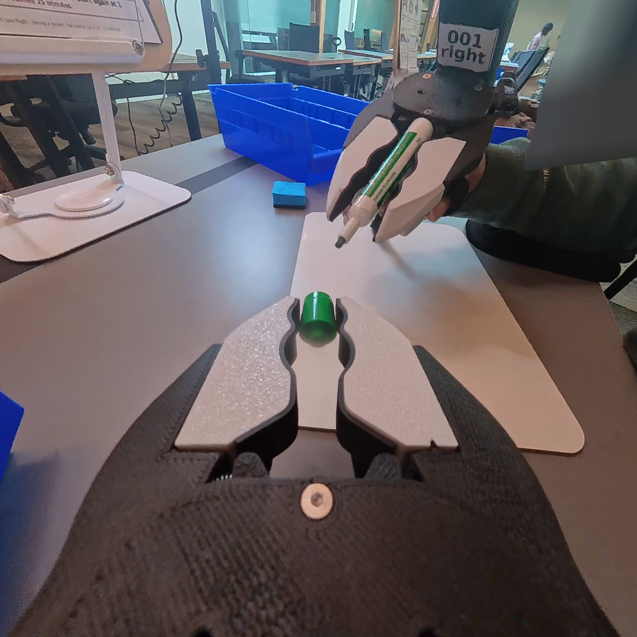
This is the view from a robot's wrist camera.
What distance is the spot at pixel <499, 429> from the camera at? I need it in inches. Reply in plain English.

Around 2.7 inches.

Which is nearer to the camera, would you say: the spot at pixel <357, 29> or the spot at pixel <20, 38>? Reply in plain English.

Looks like the spot at pixel <20, 38>.

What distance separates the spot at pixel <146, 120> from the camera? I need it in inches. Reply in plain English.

It's roughly 120.3 inches from the lens.

